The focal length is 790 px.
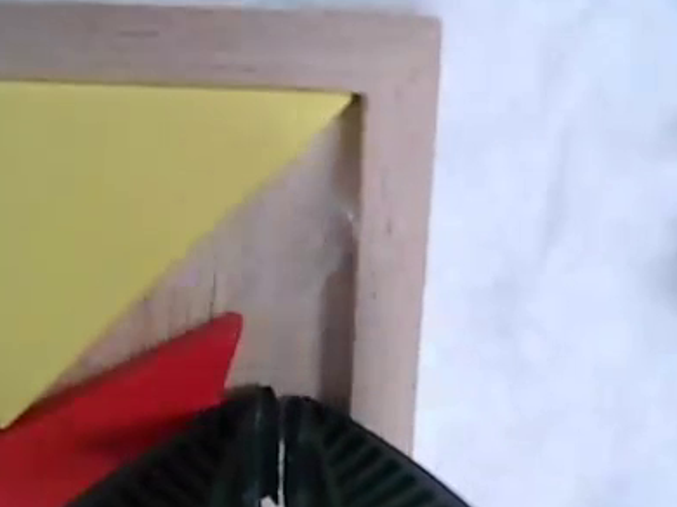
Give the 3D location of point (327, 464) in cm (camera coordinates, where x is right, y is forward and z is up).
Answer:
(-0.2, 10.8, -2.9)

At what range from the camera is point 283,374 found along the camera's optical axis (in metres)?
0.14

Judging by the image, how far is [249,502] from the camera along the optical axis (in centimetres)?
11.8

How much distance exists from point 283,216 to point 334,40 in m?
0.03

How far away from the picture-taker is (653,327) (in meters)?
0.14

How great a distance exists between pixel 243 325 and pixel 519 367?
0.161 ft

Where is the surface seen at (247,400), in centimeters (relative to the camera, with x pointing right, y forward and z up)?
(-1.4, 12.3, -2.3)

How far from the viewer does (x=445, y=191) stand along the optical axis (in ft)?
0.44

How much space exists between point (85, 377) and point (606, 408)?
0.303 feet

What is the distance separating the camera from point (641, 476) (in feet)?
0.48

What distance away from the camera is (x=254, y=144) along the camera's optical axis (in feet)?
0.40

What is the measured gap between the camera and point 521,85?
0.13 m

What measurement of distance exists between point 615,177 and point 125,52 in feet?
0.27

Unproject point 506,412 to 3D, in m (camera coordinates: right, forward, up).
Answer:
(0.030, 0.143, -0.029)

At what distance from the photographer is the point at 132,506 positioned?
3.80 inches

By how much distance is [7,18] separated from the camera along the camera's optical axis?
0.12 m

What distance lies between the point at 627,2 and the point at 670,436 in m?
0.08

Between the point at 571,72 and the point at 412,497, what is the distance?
0.07 metres
